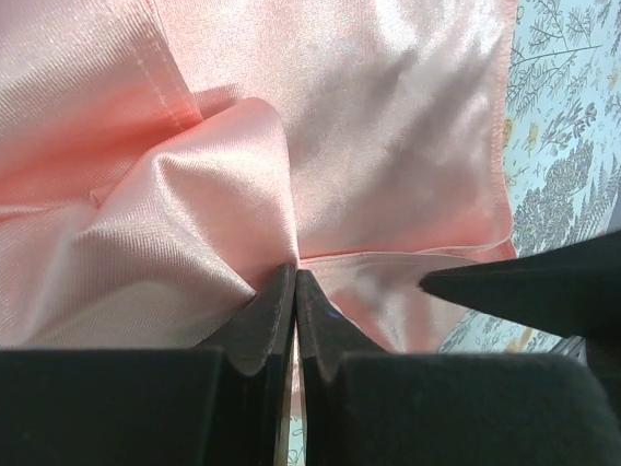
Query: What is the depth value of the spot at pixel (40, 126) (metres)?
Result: About 0.091 meters
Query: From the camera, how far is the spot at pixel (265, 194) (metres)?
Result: About 0.131 meters
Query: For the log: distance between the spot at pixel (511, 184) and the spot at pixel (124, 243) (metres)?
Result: About 0.253 meters
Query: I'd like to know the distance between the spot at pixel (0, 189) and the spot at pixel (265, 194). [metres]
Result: About 0.067 meters
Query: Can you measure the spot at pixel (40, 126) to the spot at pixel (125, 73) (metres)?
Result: About 0.023 meters
